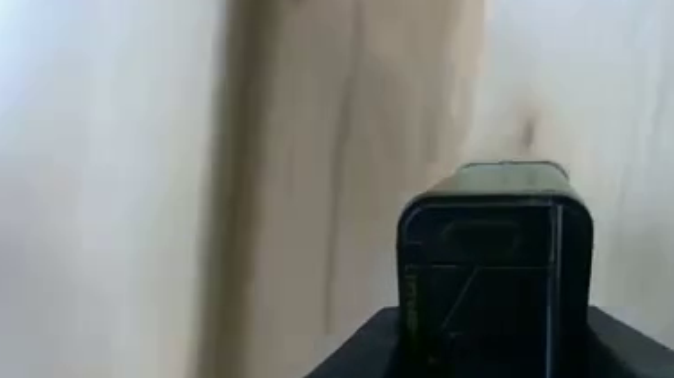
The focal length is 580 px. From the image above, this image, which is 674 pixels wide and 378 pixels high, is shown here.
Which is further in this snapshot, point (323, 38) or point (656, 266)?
point (323, 38)

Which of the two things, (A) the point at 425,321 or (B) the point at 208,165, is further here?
(B) the point at 208,165

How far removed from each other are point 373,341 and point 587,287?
0.034 m

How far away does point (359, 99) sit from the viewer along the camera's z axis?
0.731ft

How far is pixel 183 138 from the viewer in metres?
0.228

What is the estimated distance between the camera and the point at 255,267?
0.775 feet

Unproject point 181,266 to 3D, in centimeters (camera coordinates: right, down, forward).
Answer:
(-5.8, 3.0, 23.1)

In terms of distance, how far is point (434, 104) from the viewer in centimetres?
21.4

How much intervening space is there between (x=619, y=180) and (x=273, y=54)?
0.451ft

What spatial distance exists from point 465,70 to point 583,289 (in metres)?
0.139

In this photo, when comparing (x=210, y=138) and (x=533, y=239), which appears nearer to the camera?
(x=533, y=239)

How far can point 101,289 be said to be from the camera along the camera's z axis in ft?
0.804

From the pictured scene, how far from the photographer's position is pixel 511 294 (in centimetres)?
8.8

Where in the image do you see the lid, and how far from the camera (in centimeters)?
(493,264), 8.8 centimeters

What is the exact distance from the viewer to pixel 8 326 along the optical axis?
0.262m

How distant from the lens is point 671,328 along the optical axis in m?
0.190

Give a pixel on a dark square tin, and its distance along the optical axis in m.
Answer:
[493,335], 0.089 m

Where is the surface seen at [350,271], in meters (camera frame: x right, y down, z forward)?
(0.006, 0.032, 0.225)

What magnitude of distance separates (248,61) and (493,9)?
0.095 meters
